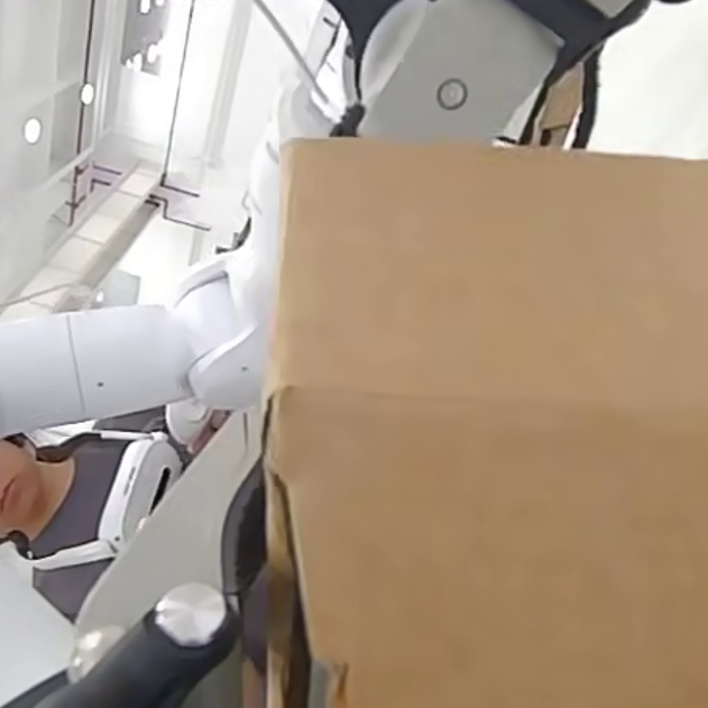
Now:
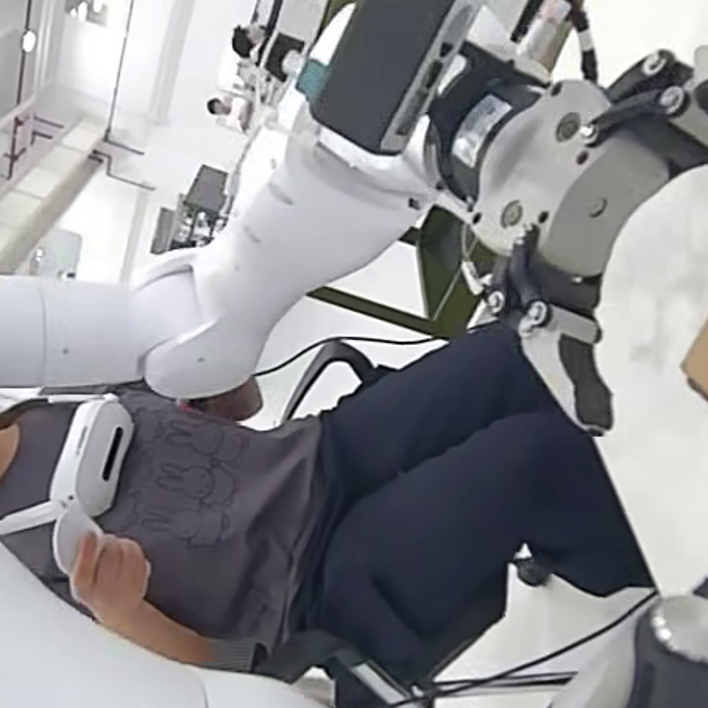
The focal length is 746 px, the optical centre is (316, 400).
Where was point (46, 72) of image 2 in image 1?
[103, 122]
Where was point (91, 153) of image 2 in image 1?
[148, 198]
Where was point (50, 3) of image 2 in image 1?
[107, 57]
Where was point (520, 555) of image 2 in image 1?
hidden
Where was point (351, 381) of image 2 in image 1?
hidden
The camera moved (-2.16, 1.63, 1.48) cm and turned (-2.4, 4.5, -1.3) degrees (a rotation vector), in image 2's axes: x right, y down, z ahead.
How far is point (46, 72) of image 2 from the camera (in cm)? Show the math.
Same point in image 1: (103, 122)
Lens distortion: small
With the camera's turn undone = (103, 122) rotated by (2.4, -4.5, 1.3) degrees = (41, 72)
Disparity in x = 41 - 46 = -5 px, too small to triangulate
Depth by eye ~ 671.9 cm
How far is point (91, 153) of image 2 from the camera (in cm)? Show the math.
Same point in image 1: (148, 198)
Lens distortion: small
With the camera's turn undone = (148, 198) rotated by (2.4, -4.5, 1.3) degrees = (88, 155)
Disparity in x = 88 - 91 = -3 px, too small to triangulate
Depth by eye ~ 662.1 cm
